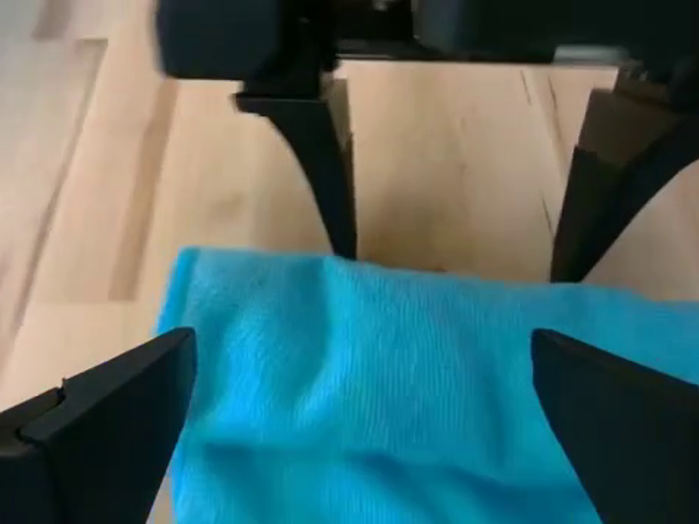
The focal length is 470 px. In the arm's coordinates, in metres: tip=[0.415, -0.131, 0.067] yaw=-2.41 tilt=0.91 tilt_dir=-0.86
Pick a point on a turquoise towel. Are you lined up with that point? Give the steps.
Turquoise towel: pixel (367, 421)
Where the gripper would land if lowered vertically: (356, 385)
Gap right in the picture ≈ 0.003 m
Gap up in the picture ≈ -0.008 m
Picture right, in the arm's axes = (cos(yaw), sin(yaw)) = (cos(-2.41), sin(-2.41)) = (-0.744, -0.668)
Picture up, in the arm's axes = (-sin(yaw), cos(yaw)) = (0.668, -0.744)
Move = gap right × picture right + gap up × picture up = 0.003 × (-0.744, -0.668) + (-0.008) × (0.668, -0.744) = (-0.008, 0.004) m
Target = tip + move = (0.415, -0.131) + (-0.008, 0.004) = (0.407, -0.127) m
Distance to move = √((-0.008)² + 0.004²) = 0.009 m
Lined up (within 0.02 m)? 0.009 < 0.02, so yes
